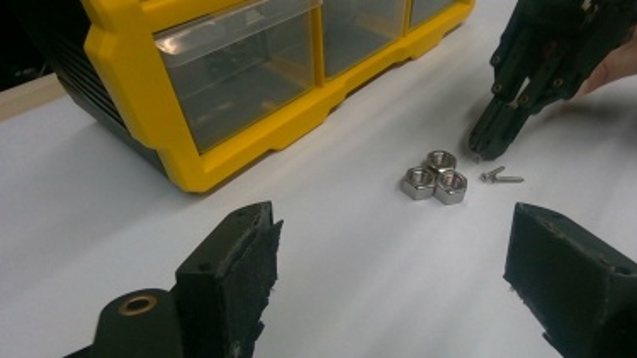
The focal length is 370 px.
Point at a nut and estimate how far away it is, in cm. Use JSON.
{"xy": [418, 182], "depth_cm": 26.1}
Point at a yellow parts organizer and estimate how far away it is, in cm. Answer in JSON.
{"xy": [228, 72], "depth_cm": 22.7}
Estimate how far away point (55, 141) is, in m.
0.283
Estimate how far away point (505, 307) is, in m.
0.205
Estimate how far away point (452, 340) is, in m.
0.192
